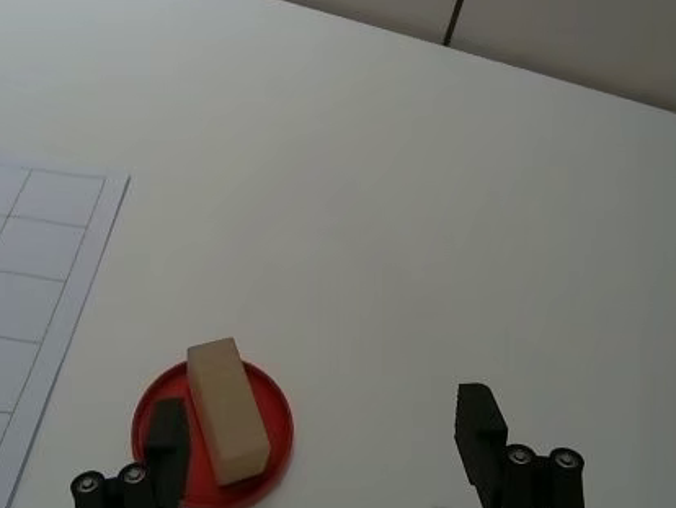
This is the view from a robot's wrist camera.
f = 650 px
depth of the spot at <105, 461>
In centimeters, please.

That's 24.9 centimeters.

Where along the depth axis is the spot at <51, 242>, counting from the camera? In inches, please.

12.0 inches or so.

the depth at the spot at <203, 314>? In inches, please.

It's 11.7 inches away.

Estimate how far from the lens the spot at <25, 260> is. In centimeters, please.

Roughly 29.6 centimeters from the viewpoint.

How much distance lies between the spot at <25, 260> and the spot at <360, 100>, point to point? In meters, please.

Close to 0.217 meters.

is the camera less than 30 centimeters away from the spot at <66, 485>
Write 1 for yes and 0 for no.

1

